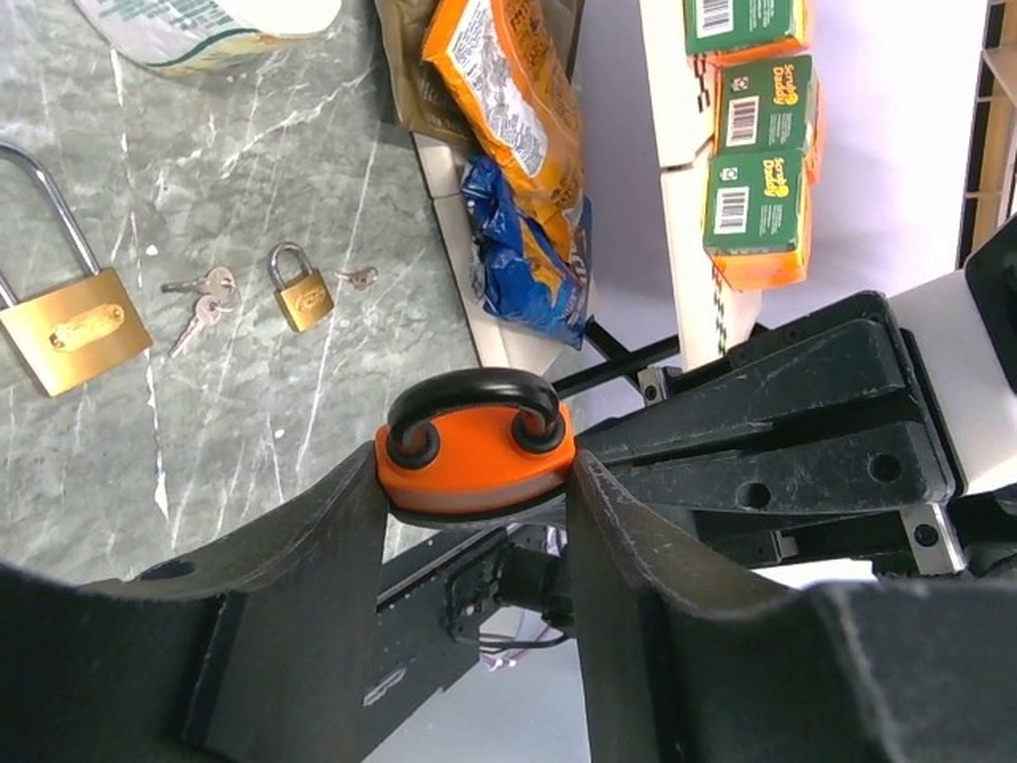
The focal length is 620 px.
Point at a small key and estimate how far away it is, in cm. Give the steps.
Position in the image: (207, 310)
Edges: (175, 343), (215, 303)
Size in pixels = √((215 - 175)² + (343 - 303)²) = 57 px
True size ≈ 3.4 cm
Depth = focal length × true size / size in pixels = 620 × 3.4 / 57 = 37.0 cm
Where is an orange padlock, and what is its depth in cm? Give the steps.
Position in the image: (479, 441)
Edges: (377, 459), (570, 424)
Size in pixels = √((570 - 377)² + (459 - 424)²) = 196 px
True size ≈ 4.2 cm
Depth = focal length × true size / size in pixels = 620 × 4.2 / 196 = 13.3 cm
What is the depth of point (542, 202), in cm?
58.1
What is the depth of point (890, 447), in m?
0.157
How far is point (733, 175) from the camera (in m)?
0.469
